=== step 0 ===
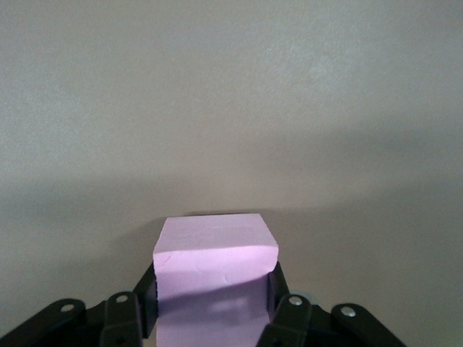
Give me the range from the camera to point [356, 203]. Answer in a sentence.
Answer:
Point [356, 203] lies at roughly 21.4 centimeters from the camera.
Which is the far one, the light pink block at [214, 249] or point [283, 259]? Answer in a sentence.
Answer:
Between the light pink block at [214, 249] and point [283, 259], the more distant from the lens is point [283, 259].
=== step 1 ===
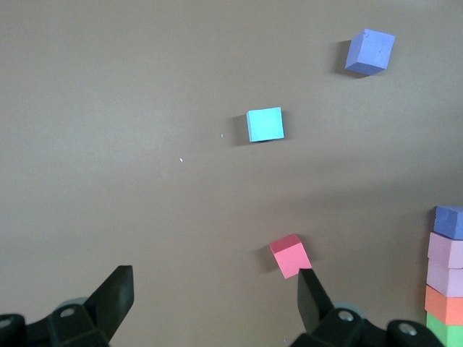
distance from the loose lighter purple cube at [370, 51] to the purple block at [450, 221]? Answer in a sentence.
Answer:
The 3D distance between the loose lighter purple cube at [370, 51] and the purple block at [450, 221] comes to 38.9 centimeters.
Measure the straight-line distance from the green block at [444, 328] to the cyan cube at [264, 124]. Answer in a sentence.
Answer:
Taking depth into account, the green block at [444, 328] and the cyan cube at [264, 124] are 59.7 centimeters apart.
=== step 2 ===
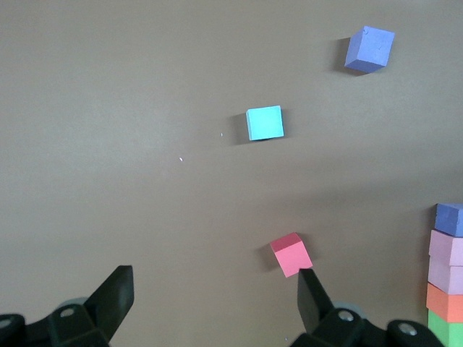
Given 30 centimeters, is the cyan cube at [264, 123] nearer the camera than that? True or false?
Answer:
False
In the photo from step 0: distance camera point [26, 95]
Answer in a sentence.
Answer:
The camera's distance to point [26, 95] comes out to 18.0 centimeters.
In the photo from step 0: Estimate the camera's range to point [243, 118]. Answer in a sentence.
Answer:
Point [243, 118] appears at a camera distance of 19.5 centimeters.
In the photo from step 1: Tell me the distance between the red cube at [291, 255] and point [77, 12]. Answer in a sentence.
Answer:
Measured in 3D, the distance from the red cube at [291, 255] to point [77, 12] is 64.9 centimeters.
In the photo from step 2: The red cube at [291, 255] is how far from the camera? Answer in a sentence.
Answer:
Relative to the camera, the red cube at [291, 255] sits at a depth of 56.7 centimeters.
